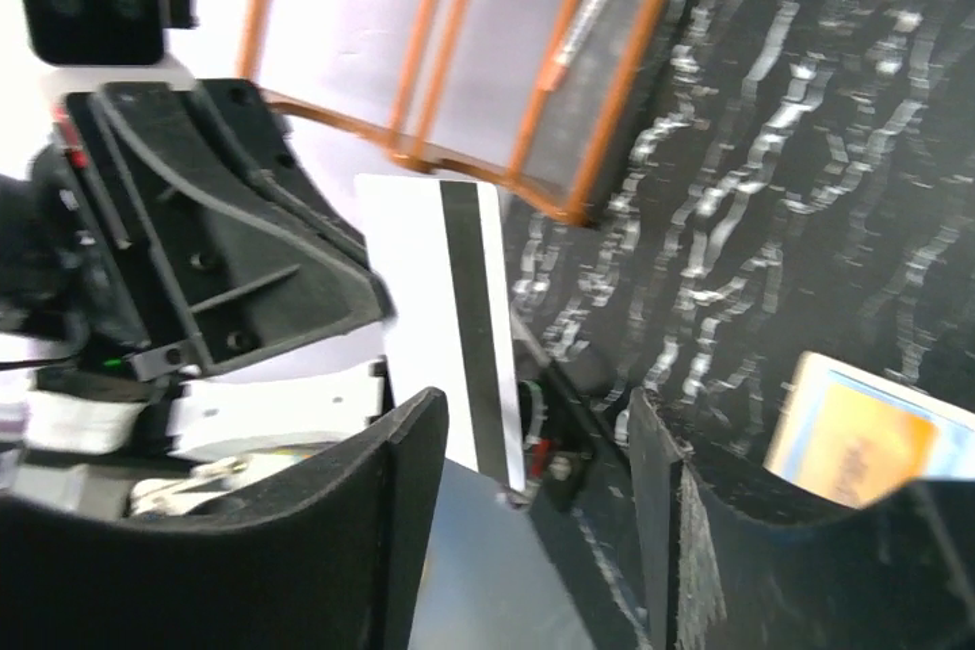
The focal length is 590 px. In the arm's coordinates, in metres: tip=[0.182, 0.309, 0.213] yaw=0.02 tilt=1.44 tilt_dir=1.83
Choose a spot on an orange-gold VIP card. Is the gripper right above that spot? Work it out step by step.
Orange-gold VIP card: pixel (870, 434)
Where the gripper would land: (946, 466)
Error right in the image ~ -0.030 m
Error up in the image ~ 0.021 m
Image right, in the arm's axes = (cos(yaw), sin(yaw)) = (cos(0.02), sin(0.02)) = (1.000, 0.020)
Image up, in the arm's axes = (-sin(yaw), cos(yaw)) = (-0.020, 1.000)
Move = error right * image right + error up * image up = -0.030 * (1.000, 0.020) + 0.021 * (-0.020, 1.000) = (-0.030, 0.020) m
Goal = tip + move = (0.182, 0.309) + (-0.030, 0.020) = (0.152, 0.329) m
Distance to move = sqrt((-0.030)**2 + 0.020**2) = 0.036 m
Lined up (within 0.02 m)? 0.036 >= 0.02, so no
